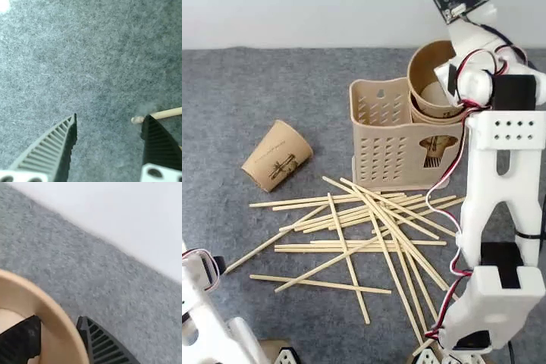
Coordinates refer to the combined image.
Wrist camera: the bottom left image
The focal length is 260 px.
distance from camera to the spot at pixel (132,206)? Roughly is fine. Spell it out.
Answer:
Three hundred sixty-six millimetres.
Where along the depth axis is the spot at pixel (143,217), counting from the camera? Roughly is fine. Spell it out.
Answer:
Three hundred seventy-seven millimetres.
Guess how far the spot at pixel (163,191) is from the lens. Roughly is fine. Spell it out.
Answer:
Three hundred thirty-six millimetres.
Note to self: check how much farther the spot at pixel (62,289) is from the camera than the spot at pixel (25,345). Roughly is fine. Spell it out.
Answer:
Two hundred fifty-one millimetres.
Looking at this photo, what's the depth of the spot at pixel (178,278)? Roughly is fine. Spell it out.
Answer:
Four hundred sixty-six millimetres.
